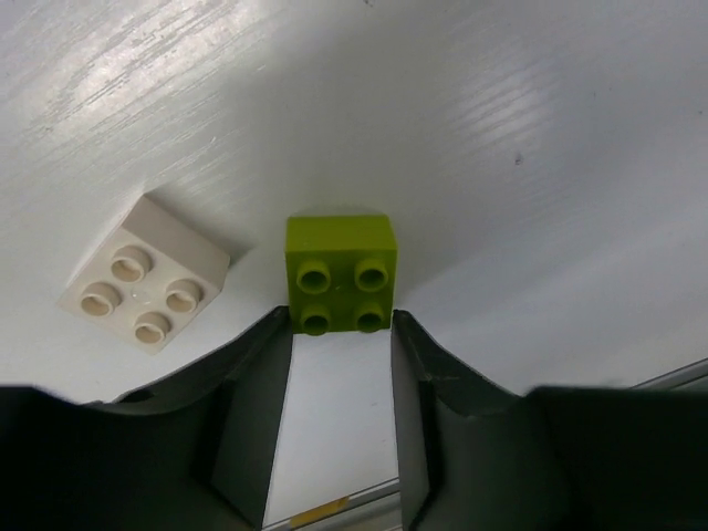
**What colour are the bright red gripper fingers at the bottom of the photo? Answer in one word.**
Black

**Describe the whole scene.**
Two toy building bricks, one lime green and one cream, sit on a shiny white surface. A dark gripper reaches in from the bottom, with its two fingers on either side of the green brick. The cream brick lies at an angle off to the left.

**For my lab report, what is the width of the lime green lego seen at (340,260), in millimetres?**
approximately 32 millimetres

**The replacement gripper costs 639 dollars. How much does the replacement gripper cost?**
The replacement gripper costs 639 dollars.

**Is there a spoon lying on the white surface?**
No, there is no spoon in view.

